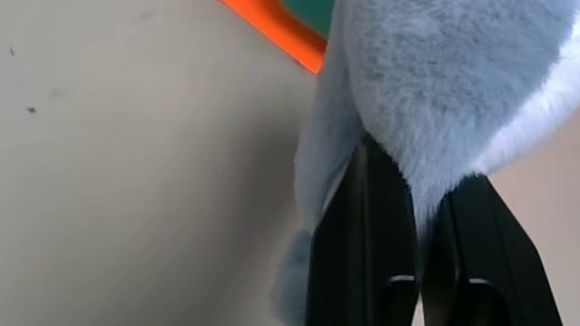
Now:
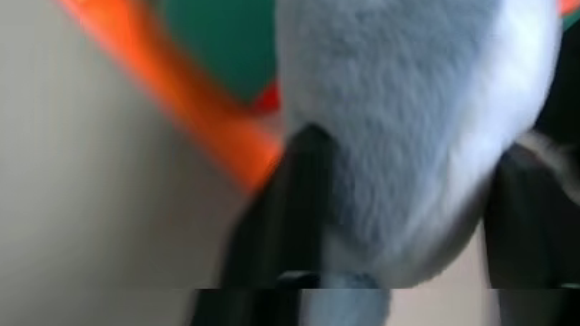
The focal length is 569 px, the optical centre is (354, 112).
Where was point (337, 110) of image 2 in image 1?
moved
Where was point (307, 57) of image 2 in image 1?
moved
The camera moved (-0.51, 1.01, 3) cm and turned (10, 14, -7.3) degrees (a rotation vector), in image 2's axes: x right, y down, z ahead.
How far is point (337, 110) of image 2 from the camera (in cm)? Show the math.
Match in image 1: it moved, so can't triangulate
Estimated depth ≈ 11.5 cm
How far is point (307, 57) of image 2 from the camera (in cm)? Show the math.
Match in image 1: it moved, so can't triangulate
Estimated depth ≈ 12.2 cm
